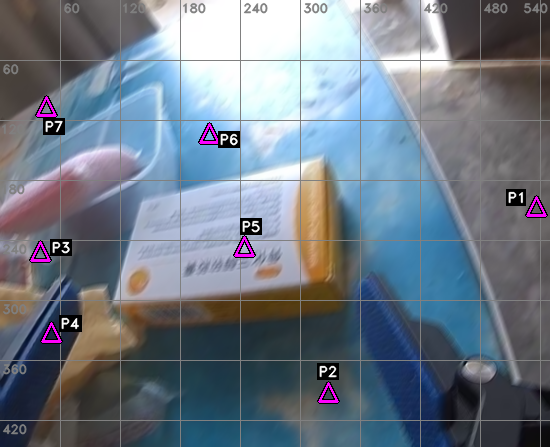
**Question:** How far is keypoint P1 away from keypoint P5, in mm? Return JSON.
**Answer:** {"answer_mm": 658}

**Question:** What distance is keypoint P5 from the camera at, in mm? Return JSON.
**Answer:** {"answer_mm": 196}

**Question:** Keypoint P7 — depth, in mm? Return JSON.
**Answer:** {"answer_mm": 531}

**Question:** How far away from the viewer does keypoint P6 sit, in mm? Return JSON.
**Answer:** {"answer_mm": 322}

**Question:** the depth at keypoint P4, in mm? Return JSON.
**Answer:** {"answer_mm": 90}

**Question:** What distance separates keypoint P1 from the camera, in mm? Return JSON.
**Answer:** {"answer_mm": 654}

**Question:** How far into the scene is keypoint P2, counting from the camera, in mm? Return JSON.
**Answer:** {"answer_mm": 178}

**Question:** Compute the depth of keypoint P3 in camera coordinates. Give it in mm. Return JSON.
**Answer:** {"answer_mm": 313}

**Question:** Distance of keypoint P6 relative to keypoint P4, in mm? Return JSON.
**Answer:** {"answer_mm": 250}

